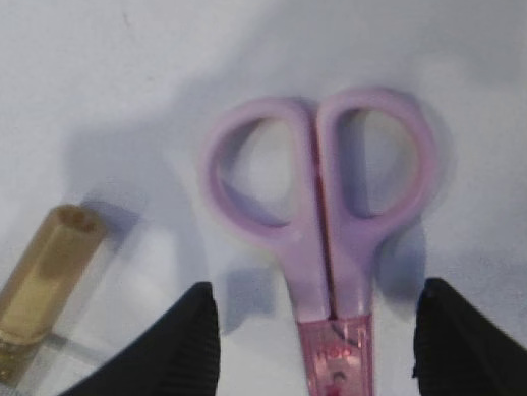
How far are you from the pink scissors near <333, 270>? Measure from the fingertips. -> The fingertips are 8 mm from the pink scissors near <333, 270>.
